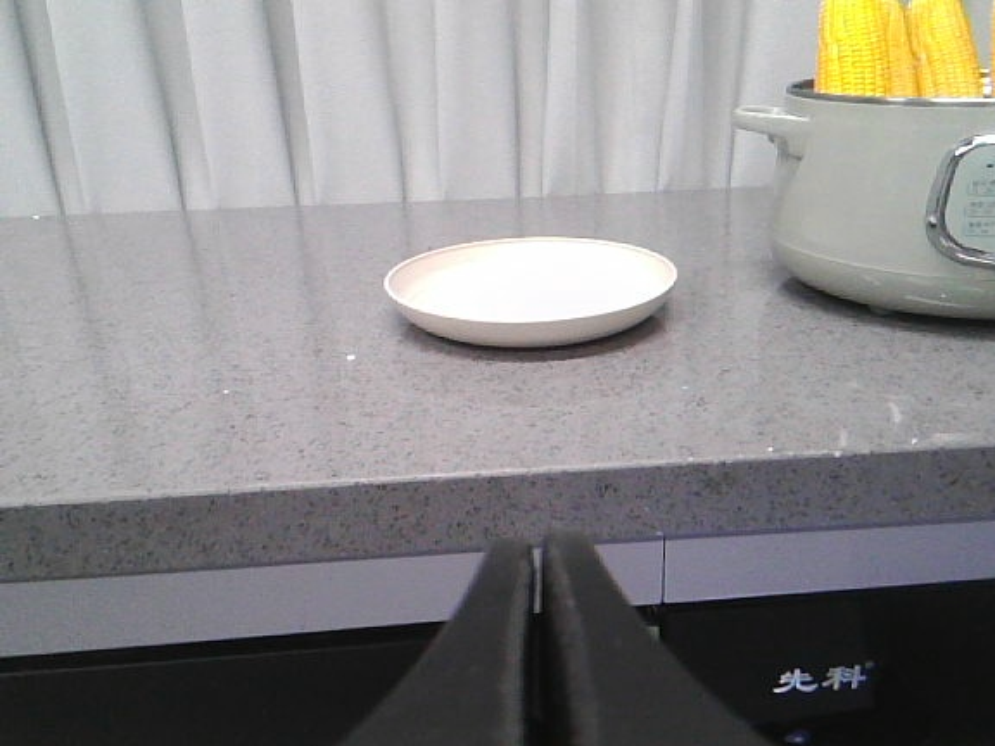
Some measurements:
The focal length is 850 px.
Do you need to move left to be aligned with the pot near (923, 206)? (yes/no) No.
Estimate how much forward motion is left before the fingertips draw level with the pot near (923, 206). 15.2 in.
